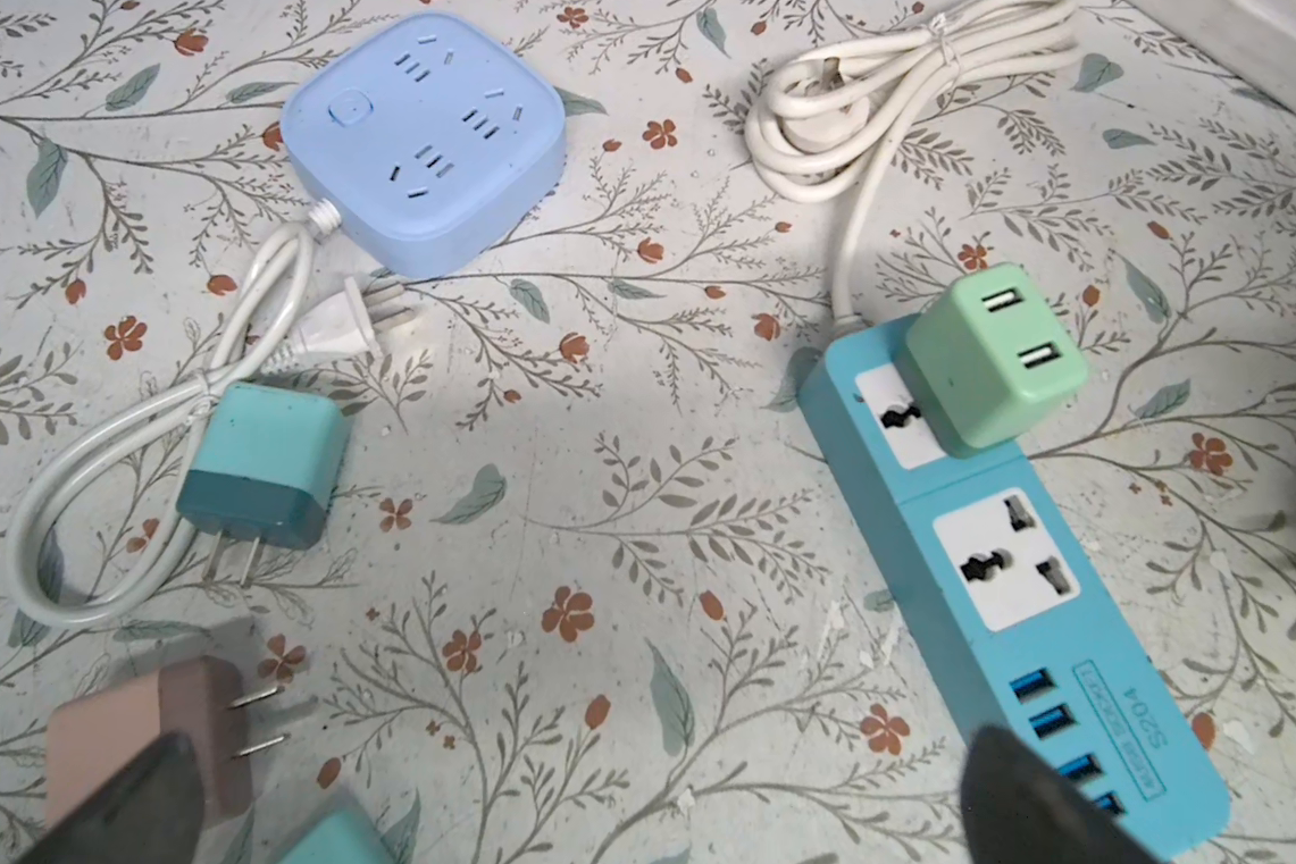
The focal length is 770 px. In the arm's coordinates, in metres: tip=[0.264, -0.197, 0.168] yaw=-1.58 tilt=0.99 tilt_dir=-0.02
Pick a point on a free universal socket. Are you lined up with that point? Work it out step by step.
Free universal socket: at (1000, 565)
Spot straight below the gripper: (558, 796)
Offset right in the picture ~ 0.136 m
Offset up in the picture ~ 0.057 m
Picture right, in the arm's axes = (cos(yaw), sin(yaw)) = (cos(-1.58), sin(-1.58)) = (-0.009, -1.000)
Picture up, in the arm's axes = (-sin(yaw), cos(yaw)) = (1.000, -0.009)
Move = offset right * picture right + offset up * picture up = 0.136 * (-0.009, -1.000) + 0.057 * (1.000, -0.009) = (0.056, -0.137) m
Goal = tip + move = (0.264, -0.197) + (0.056, -0.137) = (0.320, -0.334) m
Distance to move = sqrt(0.056**2 + (-0.137)**2) = 0.148 m
Lined up (within 0.02 m)? 0.148 >= 0.02, so no
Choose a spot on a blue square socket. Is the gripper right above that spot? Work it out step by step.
Blue square socket: at (420, 151)
Spot straight below the gripper: (558, 796)
Offset right in the picture ~ -0.056 m
Offset up in the picture ~ 0.208 m
Picture right, in the arm's axes = (cos(yaw), sin(yaw)) = (cos(-1.58), sin(-1.58)) = (-0.009, -1.000)
Picture up, in the arm's axes = (-sin(yaw), cos(yaw)) = (1.000, -0.009)
Move = offset right * picture right + offset up * picture up = -0.056 * (-0.009, -1.000) + 0.208 * (1.000, -0.009) = (0.209, 0.054) m
Goal = tip + move = (0.264, -0.197) + (0.209, 0.054) = (0.473, -0.143) m
Distance to move = sqrt(0.209**2 + 0.054**2) = 0.216 m
Lined up (within 0.02 m)? 0.216 >= 0.02, so no
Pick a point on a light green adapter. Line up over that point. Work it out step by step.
Light green adapter: at (994, 358)
Spot straight below the gripper: (558, 796)
Offset right in the picture ~ 0.121 m
Offset up in the picture ~ 0.100 m
Picture right, in the arm's axes = (cos(yaw), sin(yaw)) = (cos(-1.58), sin(-1.58)) = (-0.009, -1.000)
Picture up, in the arm's axes = (-sin(yaw), cos(yaw)) = (1.000, -0.009)
Move = offset right * picture right + offset up * picture up = 0.121 * (-0.009, -1.000) + 0.100 * (1.000, -0.009) = (0.099, -0.122) m
Goal = tip + move = (0.264, -0.197) + (0.099, -0.122) = (0.363, -0.319) m
Distance to move = sqrt(0.099**2 + (-0.122)**2) = 0.157 m
Lined up before moving (within 0.02 m)? 0.157 >= 0.02, so no
